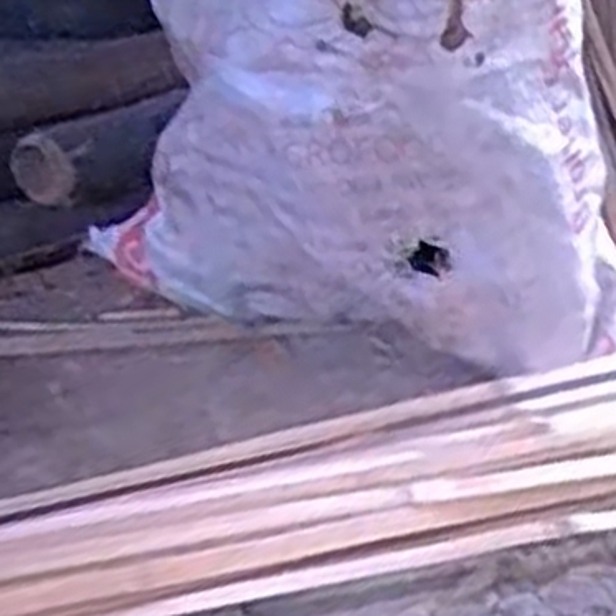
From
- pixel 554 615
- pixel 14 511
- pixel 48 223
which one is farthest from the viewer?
pixel 48 223

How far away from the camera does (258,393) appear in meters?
1.268

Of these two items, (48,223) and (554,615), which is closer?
(554,615)

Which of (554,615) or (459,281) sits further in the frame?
(459,281)

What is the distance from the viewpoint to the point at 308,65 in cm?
101.4

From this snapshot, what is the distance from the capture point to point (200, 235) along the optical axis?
48.69 inches

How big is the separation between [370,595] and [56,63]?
2.994 ft

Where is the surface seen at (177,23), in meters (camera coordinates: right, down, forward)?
(-0.116, -0.252, 1.168)

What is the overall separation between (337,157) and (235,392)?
31.2 cm

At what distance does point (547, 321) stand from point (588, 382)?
8.0 centimetres

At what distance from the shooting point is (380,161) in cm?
105.2

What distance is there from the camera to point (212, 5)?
1.116 m

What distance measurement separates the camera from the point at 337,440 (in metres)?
1.064

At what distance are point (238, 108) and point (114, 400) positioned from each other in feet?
1.182

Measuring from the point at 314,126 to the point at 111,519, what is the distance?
1.083ft

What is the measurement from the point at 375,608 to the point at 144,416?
0.416m

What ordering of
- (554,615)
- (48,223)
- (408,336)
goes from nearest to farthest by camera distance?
(554,615), (408,336), (48,223)

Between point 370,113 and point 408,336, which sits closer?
point 370,113

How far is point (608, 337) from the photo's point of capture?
120.6 centimetres

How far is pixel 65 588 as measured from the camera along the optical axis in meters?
0.937

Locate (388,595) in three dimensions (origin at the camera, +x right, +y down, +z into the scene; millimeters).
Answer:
(57, 198, 939)

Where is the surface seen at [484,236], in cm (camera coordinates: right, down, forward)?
(14.9, -6.0, 110.7)

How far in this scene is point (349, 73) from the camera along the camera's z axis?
3.303 feet
